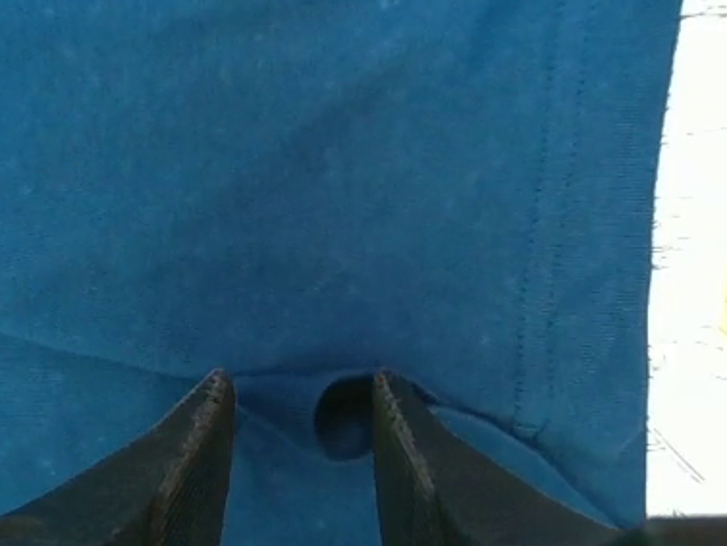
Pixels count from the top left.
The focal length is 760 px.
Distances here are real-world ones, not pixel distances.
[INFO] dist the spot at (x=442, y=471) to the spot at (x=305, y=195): 3.6 inches
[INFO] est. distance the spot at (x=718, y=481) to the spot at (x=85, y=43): 6.9 inches
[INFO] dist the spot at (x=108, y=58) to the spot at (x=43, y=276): 2.0 inches
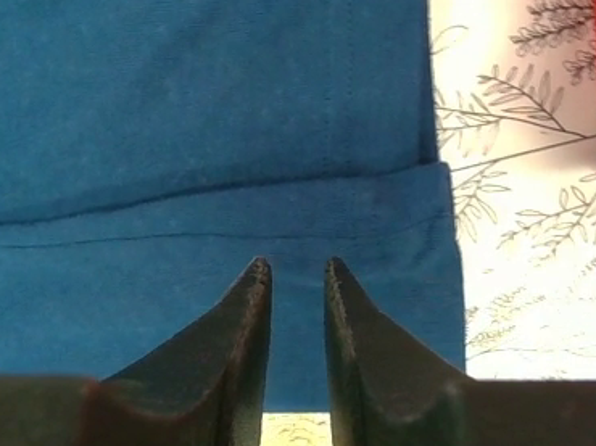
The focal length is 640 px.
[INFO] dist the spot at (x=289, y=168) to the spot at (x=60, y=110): 2.7 inches
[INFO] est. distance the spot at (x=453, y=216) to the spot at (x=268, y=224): 2.2 inches
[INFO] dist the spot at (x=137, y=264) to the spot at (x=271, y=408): 2.5 inches
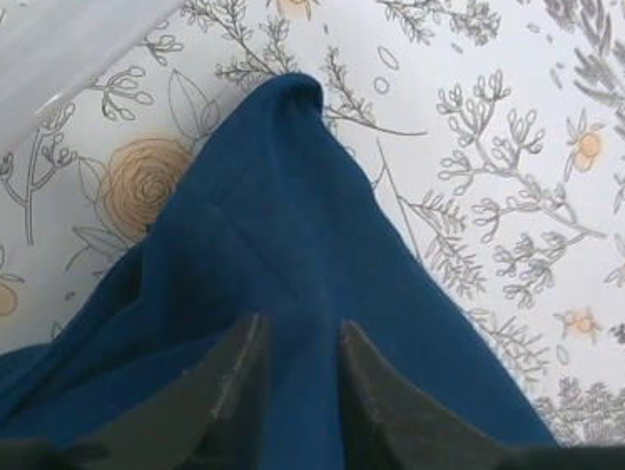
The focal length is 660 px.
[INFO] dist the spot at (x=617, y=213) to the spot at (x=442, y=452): 10.1 inches
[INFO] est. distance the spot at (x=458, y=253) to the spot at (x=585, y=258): 2.5 inches
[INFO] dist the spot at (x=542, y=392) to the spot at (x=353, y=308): 4.1 inches
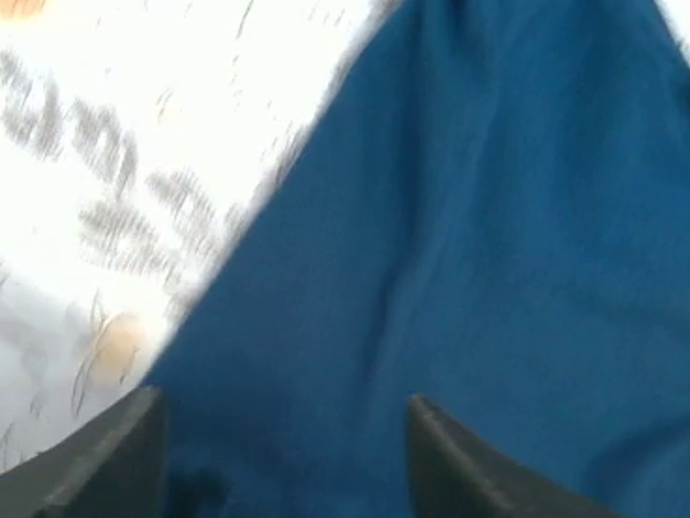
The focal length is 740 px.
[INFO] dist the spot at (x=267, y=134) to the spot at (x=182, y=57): 1.3 inches
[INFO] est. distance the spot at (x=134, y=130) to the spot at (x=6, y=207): 1.6 inches
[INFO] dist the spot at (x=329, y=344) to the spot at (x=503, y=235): 2.7 inches
